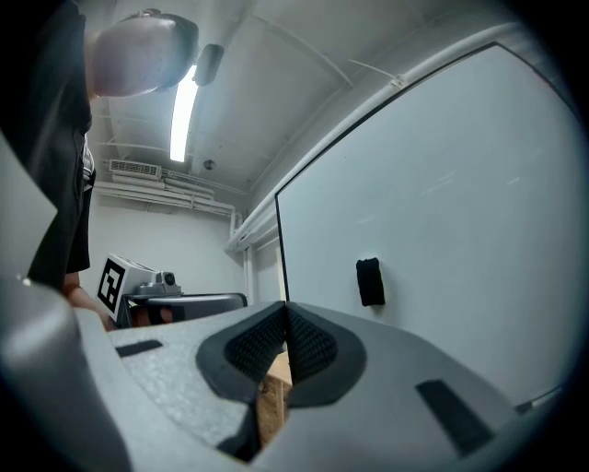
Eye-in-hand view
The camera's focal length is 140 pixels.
camera distance: the spot at pixel (229,259) less than the spot at pixel (335,251)? Return a boolean.
false
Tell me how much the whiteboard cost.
Can't tell from the photo.
Depth reading at the spot at pixel (274,138)? A rough figure will do.
about 1933 millimeters
Camera distance of the eraser located at (370,281)? A rough figure will do.
about 316 millimeters
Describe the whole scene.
This is a wide-angle view looking up into a white room with a lit ceiling light and white pipes along the wall. A large whiteboard with a black object on it fills the right side, while a person in dark clothing stands at the left near a device with a black-and-white square marker. The gripper's grey body and dark fingertips are in the foreground.
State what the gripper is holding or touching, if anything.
The gripper doesn't appear to be holding anything; its dark fingertips are closed together at the tips.
